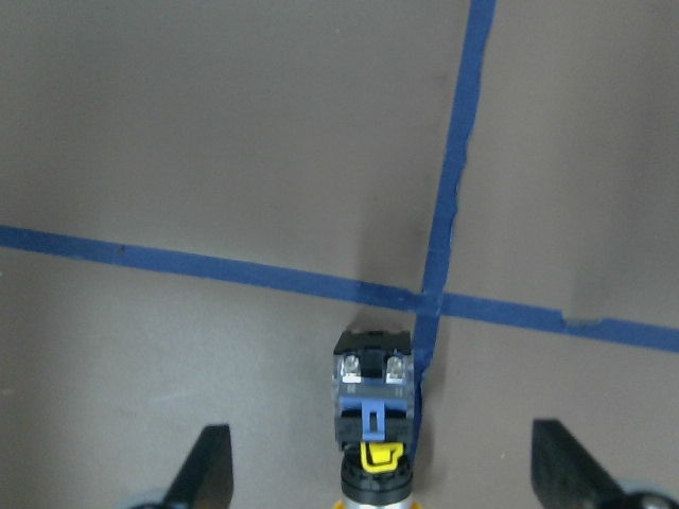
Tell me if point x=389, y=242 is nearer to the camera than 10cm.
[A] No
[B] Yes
A

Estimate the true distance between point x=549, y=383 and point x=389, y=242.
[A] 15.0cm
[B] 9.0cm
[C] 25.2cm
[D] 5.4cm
B

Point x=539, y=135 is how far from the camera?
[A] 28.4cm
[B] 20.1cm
B

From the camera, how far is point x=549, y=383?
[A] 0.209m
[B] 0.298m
A

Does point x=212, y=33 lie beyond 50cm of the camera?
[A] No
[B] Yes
A

